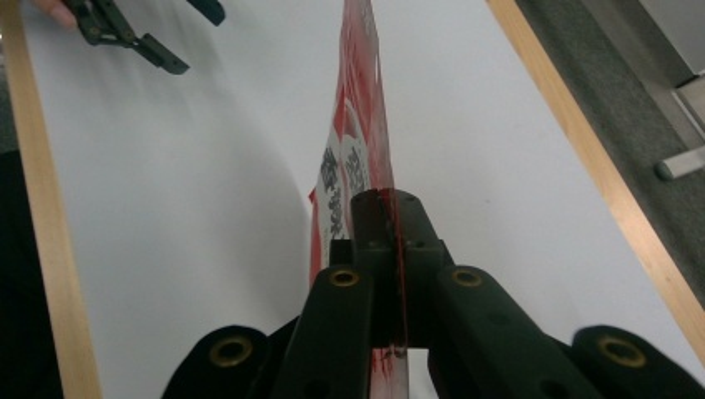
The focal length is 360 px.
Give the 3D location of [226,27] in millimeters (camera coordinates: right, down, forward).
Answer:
(-132, -182, 380)

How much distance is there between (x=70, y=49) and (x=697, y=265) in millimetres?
1616

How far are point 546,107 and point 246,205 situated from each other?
354 millimetres

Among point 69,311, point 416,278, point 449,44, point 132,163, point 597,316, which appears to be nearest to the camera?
point 416,278

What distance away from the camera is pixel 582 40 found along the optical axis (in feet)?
4.37

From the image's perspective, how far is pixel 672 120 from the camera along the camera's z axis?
129.2cm

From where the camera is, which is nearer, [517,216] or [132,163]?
[132,163]

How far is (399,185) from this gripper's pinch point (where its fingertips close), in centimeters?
25.3

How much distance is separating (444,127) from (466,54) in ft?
0.34

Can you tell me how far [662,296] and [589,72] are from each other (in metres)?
1.20

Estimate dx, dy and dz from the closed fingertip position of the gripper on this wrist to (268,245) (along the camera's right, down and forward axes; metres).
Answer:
(-0.083, 0.035, 0.211)

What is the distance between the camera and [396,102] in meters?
0.39

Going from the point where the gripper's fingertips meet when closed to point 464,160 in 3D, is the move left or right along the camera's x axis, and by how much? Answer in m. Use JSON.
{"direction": "right", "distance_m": 0.110}

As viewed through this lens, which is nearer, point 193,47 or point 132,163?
point 132,163

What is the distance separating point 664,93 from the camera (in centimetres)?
132.1

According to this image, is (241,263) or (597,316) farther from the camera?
(597,316)

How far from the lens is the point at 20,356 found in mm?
350

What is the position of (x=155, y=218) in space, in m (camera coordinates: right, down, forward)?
(-0.172, 0.017, 0.315)

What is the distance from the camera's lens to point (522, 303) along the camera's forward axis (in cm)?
34.7

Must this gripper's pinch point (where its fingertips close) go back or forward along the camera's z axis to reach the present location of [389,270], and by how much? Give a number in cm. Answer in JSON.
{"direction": "back", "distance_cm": 2.9}

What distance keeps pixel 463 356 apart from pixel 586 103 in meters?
1.48

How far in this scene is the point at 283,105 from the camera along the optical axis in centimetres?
36.5

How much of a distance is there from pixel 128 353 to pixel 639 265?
49.4 cm

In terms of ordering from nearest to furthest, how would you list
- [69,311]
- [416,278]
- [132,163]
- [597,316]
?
[416,278], [69,311], [132,163], [597,316]

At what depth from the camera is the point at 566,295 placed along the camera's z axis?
0.36 meters

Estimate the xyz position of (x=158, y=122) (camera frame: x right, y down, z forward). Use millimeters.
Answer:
(-182, -72, 339)

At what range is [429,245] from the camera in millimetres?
83
